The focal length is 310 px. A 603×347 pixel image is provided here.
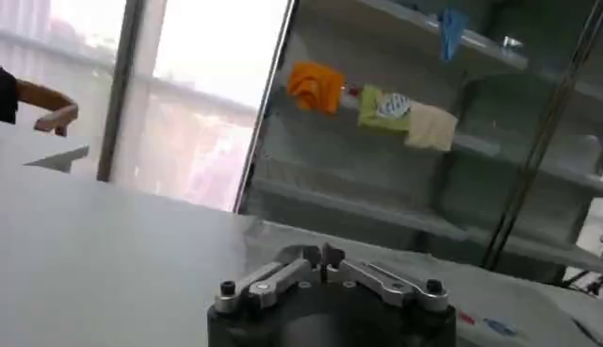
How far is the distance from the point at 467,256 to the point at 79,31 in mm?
2022

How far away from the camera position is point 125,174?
5.294 feet

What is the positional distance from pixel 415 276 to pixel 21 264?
506 mm

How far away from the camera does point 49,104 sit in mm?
1365

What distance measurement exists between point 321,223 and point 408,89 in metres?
0.776

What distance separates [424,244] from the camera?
1567 millimetres

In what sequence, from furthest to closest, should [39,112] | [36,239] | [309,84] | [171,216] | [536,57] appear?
[39,112] > [536,57] > [309,84] > [171,216] > [36,239]

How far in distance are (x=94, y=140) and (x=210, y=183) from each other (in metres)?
0.616

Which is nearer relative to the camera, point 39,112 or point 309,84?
point 309,84

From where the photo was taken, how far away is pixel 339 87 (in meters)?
1.064

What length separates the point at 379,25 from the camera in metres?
1.228

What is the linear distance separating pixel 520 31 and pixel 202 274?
161.1 centimetres

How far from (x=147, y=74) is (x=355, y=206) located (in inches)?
47.30

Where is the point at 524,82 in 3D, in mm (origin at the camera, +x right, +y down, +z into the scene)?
(876, -374, 1216)

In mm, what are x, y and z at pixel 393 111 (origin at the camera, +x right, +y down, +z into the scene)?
(323, -233, 1103)

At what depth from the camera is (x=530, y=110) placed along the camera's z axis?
45.36 inches

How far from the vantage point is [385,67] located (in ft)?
4.805

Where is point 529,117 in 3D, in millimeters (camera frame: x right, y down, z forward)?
(847, -223, 1147)

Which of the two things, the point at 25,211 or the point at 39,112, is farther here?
the point at 39,112

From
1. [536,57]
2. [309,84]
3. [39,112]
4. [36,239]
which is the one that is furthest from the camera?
[39,112]

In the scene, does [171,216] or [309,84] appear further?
[309,84]

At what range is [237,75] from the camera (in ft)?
5.100

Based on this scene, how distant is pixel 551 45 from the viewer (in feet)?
3.767
